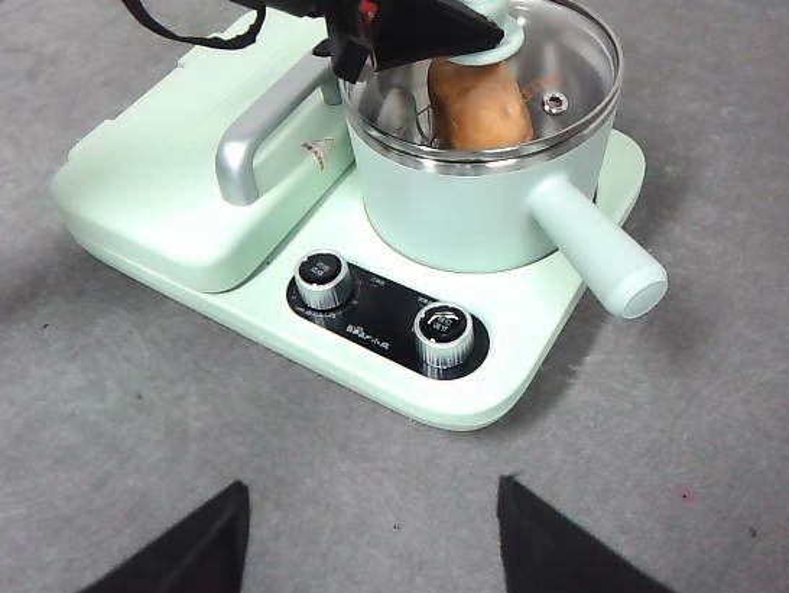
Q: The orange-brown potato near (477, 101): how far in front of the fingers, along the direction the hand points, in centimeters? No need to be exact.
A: approx. 28 centimeters
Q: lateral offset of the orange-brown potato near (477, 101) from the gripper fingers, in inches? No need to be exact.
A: 2 inches right
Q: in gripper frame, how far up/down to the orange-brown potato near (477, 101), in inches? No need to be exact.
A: 3 inches up
